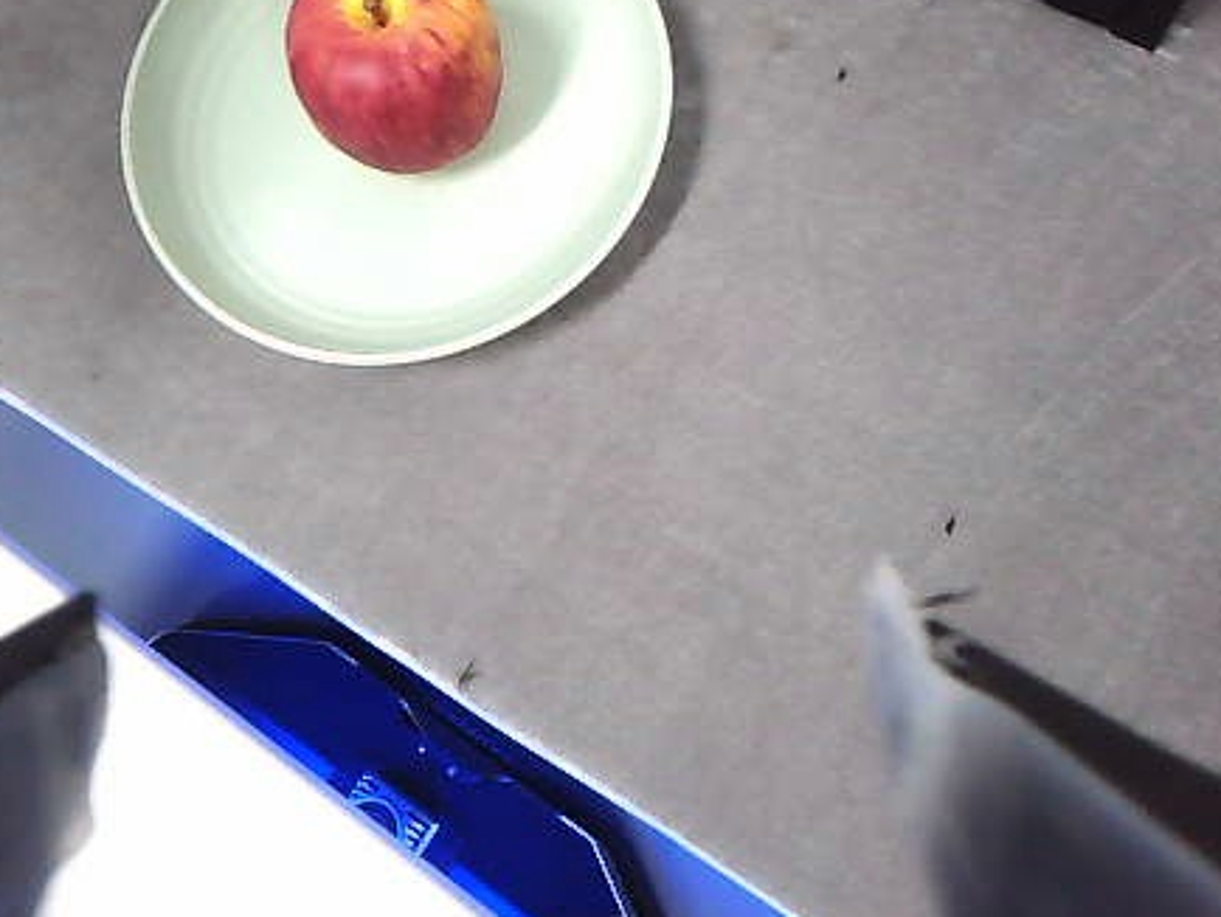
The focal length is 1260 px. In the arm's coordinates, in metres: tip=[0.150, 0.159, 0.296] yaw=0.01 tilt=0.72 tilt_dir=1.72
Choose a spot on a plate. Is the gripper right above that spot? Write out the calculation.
Plate: at (279, 237)
Where the gripper would land: (595, 767)
Offset right in the image ≈ -0.112 m
Offset up in the image ≈ 0.184 m
Image right, in the arm's axes = (cos(yaw), sin(yaw)) = (cos(0.01), sin(0.01)) = (1.000, 0.010)
Image up, in the arm's axes = (-sin(yaw), cos(yaw)) = (-0.010, 1.000)
Move = offset right × image right + offset up × image up = -0.112 × (1.000, 0.010) + 0.184 × (-0.010, 1.000) = (-0.114, 0.183) m
New position = tip + move = (0.150, 0.159) + (-0.114, 0.183) = (0.036, 0.342) m
Length of the move = √((-0.114)² + 0.183²) = 0.216 m
Lined up (within 0.02 m)? 0.216 ≥ 0.02, so no
